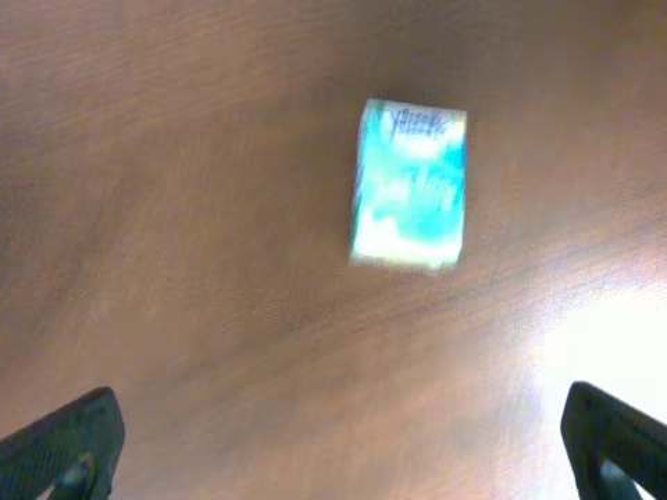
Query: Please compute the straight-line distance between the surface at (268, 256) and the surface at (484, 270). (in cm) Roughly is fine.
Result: 12 centimetres.
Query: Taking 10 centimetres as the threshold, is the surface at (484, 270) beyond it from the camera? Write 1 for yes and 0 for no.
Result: 1
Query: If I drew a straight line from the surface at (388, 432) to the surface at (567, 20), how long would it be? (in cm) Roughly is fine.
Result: 27 centimetres.
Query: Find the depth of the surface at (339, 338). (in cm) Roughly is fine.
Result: 24 centimetres.
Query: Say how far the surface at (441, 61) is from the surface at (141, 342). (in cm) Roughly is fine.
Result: 23 centimetres.
